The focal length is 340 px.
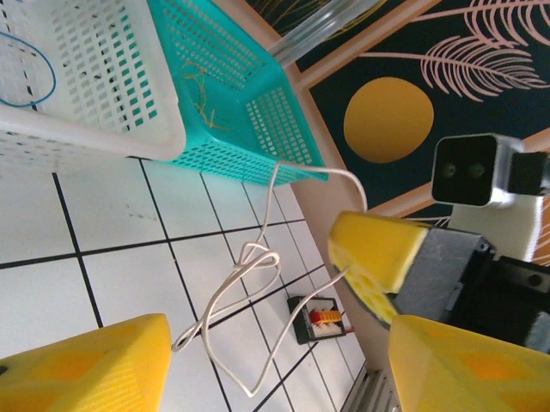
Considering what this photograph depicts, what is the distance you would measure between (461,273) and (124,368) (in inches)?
6.02

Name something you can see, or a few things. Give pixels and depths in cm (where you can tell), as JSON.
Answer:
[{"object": "teal basket", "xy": [258, 129], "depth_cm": 65.0}, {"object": "thin white cable", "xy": [260, 256]}]

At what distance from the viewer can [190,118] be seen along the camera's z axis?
30.8 centimetres

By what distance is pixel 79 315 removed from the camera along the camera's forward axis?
0.25 meters

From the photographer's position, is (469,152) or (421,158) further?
(421,158)

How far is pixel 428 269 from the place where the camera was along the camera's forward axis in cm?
15.3

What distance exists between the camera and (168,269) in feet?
1.13

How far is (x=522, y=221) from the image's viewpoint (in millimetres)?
187

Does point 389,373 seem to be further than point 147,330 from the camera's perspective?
Yes

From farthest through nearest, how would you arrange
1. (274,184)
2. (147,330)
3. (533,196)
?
(274,184), (533,196), (147,330)

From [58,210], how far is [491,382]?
0.993 ft

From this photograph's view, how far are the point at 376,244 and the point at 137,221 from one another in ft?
0.85

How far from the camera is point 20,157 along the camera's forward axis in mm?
234

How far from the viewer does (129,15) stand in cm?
30.6

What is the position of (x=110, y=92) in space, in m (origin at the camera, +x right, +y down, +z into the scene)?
(-0.144, -0.102, 0.298)

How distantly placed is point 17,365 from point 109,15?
0.34m

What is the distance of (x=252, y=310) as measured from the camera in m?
0.43

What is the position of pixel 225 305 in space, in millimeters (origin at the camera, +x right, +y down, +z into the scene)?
(-55, 114, 393)
